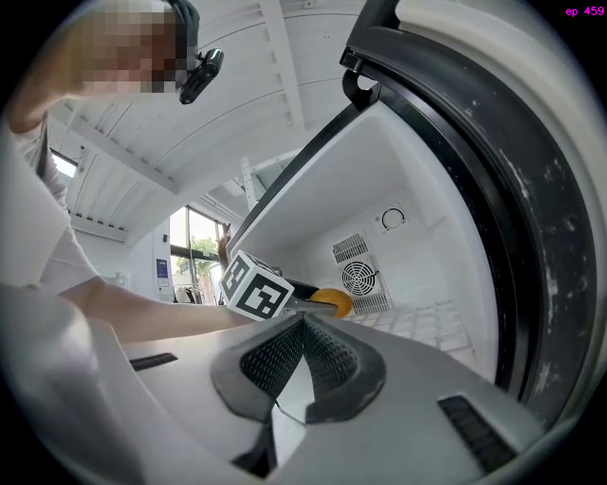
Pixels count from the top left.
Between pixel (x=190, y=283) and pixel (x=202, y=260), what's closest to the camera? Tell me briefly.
Of pixel (x=190, y=283) and pixel (x=202, y=260), the lower depth value goes to pixel (x=190, y=283).
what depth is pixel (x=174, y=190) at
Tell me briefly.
Pixel (x=174, y=190) sits 1.51 meters from the camera.
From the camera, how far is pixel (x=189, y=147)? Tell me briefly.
Pixel (x=189, y=147) appears at a camera distance of 1.23 meters.
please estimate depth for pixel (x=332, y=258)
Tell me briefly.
Looking through the camera, pixel (x=332, y=258) is about 0.37 meters away.
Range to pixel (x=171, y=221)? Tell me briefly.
The range from the camera to pixel (x=171, y=221) is 3.23 meters.
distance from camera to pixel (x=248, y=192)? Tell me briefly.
Pixel (x=248, y=192) has a depth from the camera of 0.79 meters.
